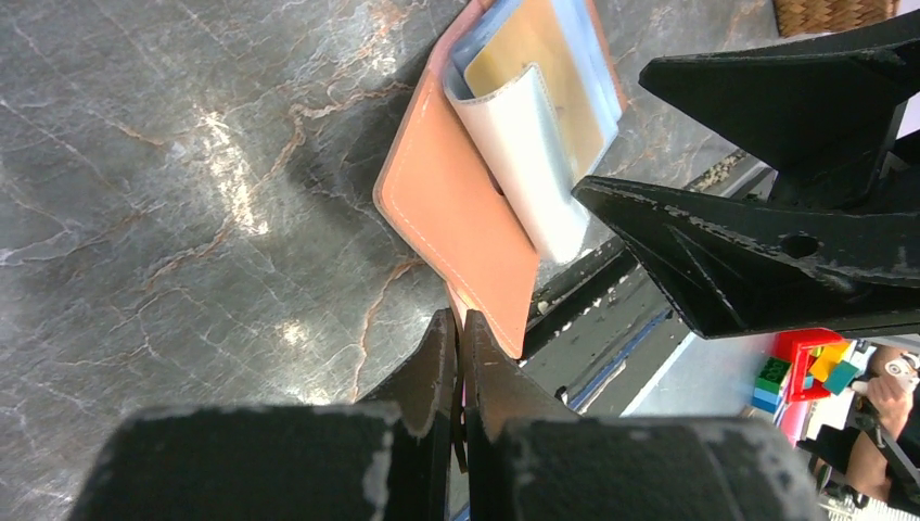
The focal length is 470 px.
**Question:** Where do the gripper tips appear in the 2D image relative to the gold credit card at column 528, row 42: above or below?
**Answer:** In the 2D image, the gripper tips are below the gold credit card at column 528, row 42.

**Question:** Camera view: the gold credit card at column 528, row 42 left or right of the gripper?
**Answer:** That's right.

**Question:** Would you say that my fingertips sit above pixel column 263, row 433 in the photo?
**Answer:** Yes.

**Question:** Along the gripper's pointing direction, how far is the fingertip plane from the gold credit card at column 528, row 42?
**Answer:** I'd say 0.098 m.

